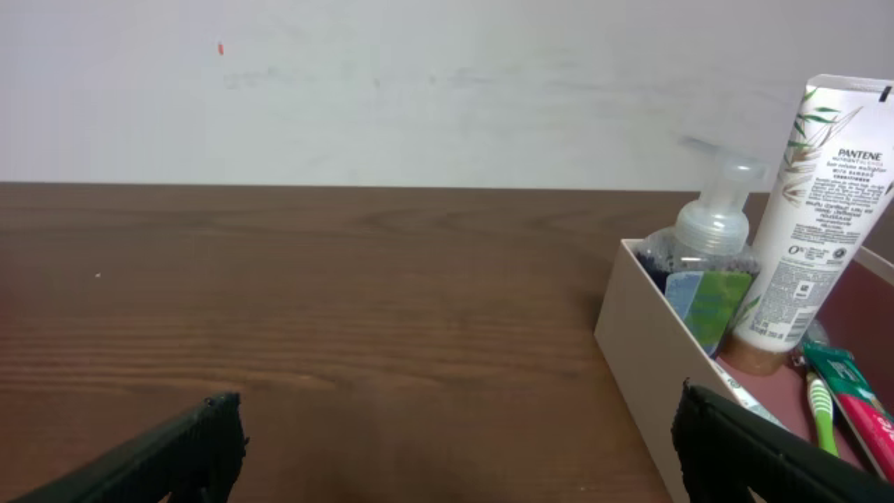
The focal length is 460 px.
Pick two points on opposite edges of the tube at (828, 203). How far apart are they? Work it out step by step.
Real size ≈ 20.6 cm
Edge pixels: (772, 372), (870, 80)
Apparent size = √((870 - 772)² + (372 - 80)²) = 308 px
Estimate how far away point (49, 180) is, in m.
0.572
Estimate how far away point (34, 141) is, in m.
0.546
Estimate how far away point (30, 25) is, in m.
0.486
